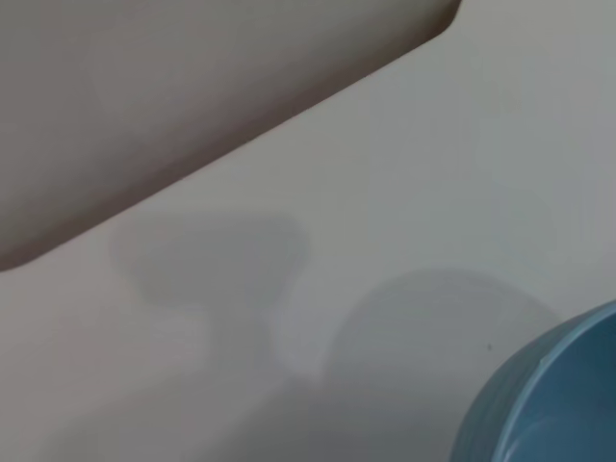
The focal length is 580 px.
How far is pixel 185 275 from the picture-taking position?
32.5cm

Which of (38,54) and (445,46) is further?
(445,46)

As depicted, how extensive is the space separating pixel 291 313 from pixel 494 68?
22.0 cm

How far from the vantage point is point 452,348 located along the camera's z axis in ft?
1.033

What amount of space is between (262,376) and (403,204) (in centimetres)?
13.1

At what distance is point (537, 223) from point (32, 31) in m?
0.284

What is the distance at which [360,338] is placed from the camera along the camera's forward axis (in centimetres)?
31.5

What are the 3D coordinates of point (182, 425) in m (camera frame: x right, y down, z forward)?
(-0.059, 0.095, 0.292)

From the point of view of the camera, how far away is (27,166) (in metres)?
0.317

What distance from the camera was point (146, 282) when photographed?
0.322m

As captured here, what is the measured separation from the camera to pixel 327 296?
0.324 metres

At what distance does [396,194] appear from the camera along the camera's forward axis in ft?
1.157

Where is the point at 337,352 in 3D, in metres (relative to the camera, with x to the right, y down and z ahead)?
(0.019, 0.063, 0.311)

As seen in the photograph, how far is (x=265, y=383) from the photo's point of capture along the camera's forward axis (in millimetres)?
302

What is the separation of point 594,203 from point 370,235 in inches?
5.46

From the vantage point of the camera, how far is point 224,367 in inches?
12.00

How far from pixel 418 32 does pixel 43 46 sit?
0.914ft

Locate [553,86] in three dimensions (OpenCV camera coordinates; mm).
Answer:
(167, -98, 393)

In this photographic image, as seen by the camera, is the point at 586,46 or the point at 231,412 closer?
the point at 231,412

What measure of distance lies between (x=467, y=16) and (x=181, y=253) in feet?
0.857

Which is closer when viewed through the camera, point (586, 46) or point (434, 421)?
point (434, 421)
